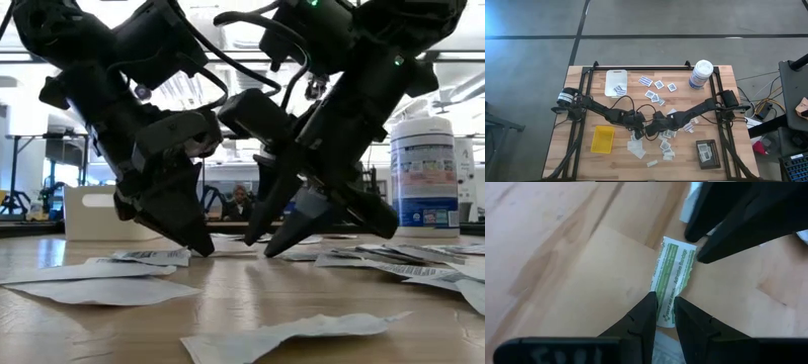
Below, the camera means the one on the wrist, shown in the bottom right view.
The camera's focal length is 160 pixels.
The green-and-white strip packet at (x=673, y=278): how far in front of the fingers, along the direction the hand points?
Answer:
0.2 in
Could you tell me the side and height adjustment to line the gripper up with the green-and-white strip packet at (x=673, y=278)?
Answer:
Right: 0.3 in, then up: 0.6 in
